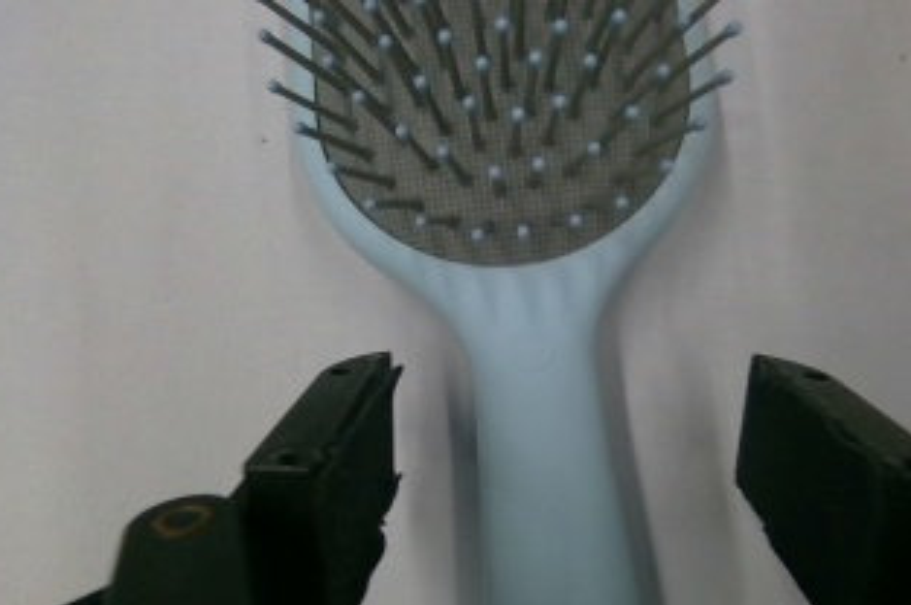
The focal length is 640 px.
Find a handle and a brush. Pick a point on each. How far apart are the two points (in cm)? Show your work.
Handle: at (563, 603), depth ≈ 9.5 cm
Brush: at (507, 117), depth ≈ 9.7 cm
Offset across the image ≈ 7.4 cm
Depth offset = 9.7 − 9.5 = 0.2 cm
Straight-line distance = √(offset across the image² + depth offset²) = √(7.4² + 0.2²) = 7.4 cm
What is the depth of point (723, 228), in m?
0.120
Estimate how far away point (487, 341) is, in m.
0.103
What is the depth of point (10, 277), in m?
0.124
